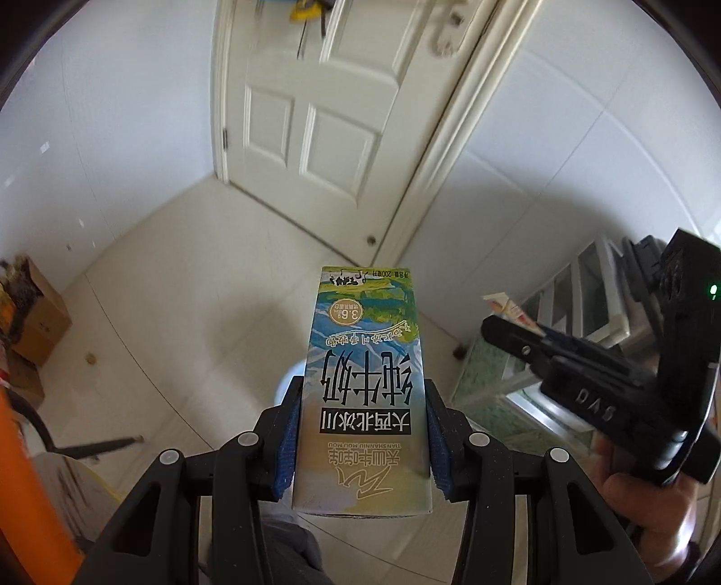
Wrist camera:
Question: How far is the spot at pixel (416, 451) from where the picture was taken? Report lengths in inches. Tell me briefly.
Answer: The spot at pixel (416, 451) appears at a camera distance of 3.8 in.

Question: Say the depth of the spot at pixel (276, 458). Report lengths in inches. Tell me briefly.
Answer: The distance between the lens and the spot at pixel (276, 458) is 2.9 in.

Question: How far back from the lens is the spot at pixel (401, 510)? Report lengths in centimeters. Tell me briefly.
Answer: Along the camera's viewing axis, the spot at pixel (401, 510) is 8.0 cm out.

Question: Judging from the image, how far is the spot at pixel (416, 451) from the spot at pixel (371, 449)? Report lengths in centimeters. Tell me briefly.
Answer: Between the spot at pixel (416, 451) and the spot at pixel (371, 449), the distance is 1.8 cm.

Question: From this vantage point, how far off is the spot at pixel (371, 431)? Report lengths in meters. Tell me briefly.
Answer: From the lens, the spot at pixel (371, 431) is about 0.101 m away.

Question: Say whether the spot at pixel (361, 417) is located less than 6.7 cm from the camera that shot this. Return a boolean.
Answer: false

